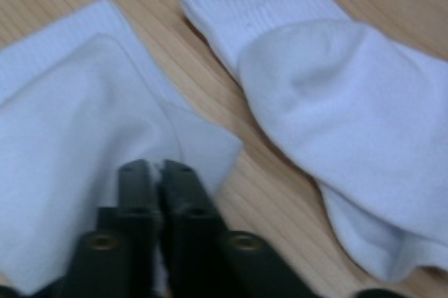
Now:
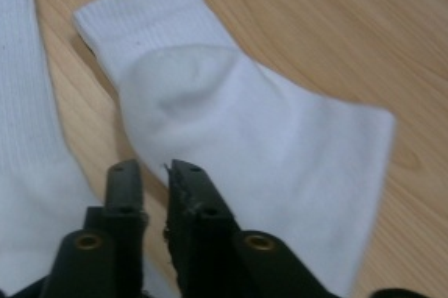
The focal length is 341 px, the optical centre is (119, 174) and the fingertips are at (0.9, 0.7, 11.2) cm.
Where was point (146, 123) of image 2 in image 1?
[278, 102]
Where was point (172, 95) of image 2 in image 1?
[306, 71]
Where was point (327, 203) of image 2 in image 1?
out of view
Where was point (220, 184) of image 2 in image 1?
[360, 167]
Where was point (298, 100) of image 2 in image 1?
[439, 74]
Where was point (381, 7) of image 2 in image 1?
out of view
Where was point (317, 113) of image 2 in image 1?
out of view
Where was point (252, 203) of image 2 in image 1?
[400, 185]
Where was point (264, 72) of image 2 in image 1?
[396, 45]
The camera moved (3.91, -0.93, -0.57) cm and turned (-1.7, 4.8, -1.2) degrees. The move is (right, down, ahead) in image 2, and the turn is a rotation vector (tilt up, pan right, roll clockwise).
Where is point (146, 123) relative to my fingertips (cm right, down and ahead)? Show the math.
Match in image 1: (278, 102)
Lens distortion: small
Without the rotation = (278, 102) rotated by (1.7, -4.8, 1.2) degrees = (247, 97)
Shift in x = 247 - 146 = 101 px
Pixels from centre = 247 - 119 = 128 px
Depth = (focal length · move right - pixels from centre · move ahead) / shift = (341 · 3.91 - 128 · (-0.57)) / 101 = (1333.31 - (-72.96)) / 101 = 1406.27 / 101 = 13.9 cm
Right of the camera = (x - centre x) · depth / focal length = (146 - 119) · 13.9 / 341 = 1.1 cm
Down from the camera = (y - centre y) · depth / focal length = (123 - 174) · 13.9 / 341 = -2.1 cm
From the fingertips = (right, down, depth) - fingertips = (1.1, -2.1, 13.9) - (0.9, 0.7, 11.2) = (0.2, -2.8, 2.7) cm
Between the fingers? no
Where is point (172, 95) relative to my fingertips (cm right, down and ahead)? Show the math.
Match in image 1: (306, 71)
Lens distortion: small
Without the rotation = (306, 71) rotated by (1.7, -4.8, 1.2) degrees = (274, 68)
Shift in x = 274 - 172 = 102 px
Pixels from centre = 274 - 119 = 155 px
Depth = (focal length · move right - pixels from centre · move ahead) / shift = (341 · 3.91 - 155 · (-0.57)) / 102 = (1333.31 - (-88.35)) / 102 = 1421.66 / 102 = 13.9 cm
Right of the camera = (x - centre x) · depth / focal length = (172 - 119) · 13.9 / 341 = 2.2 cm
Down from the camera = (y - centre y) · depth / focal length = (95 - 174) · 13.9 / 341 = -3.2 cm
From the fingertips = (right, down, depth) - fingertips = (2.2, -3.2, 13.9) - (0.9, 0.7, 11.2) = (1.3, -3.9, 2.7) cm
Between the fingers? no
